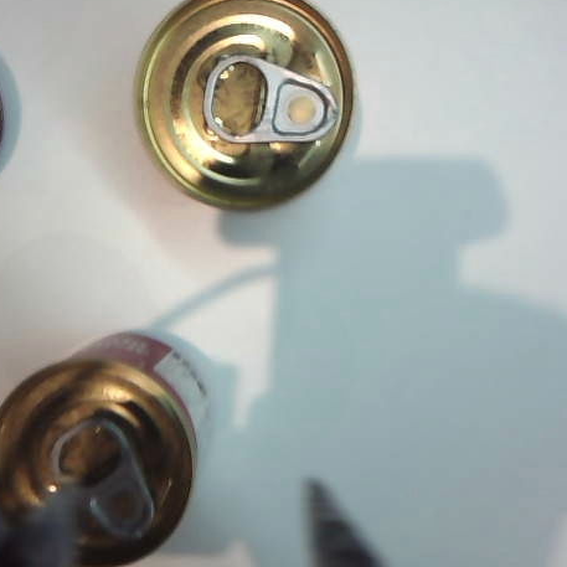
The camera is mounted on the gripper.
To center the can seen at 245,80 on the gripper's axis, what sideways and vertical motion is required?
right 7 mm, up 48 mm
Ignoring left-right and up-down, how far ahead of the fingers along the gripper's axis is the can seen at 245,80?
approximately 82 mm
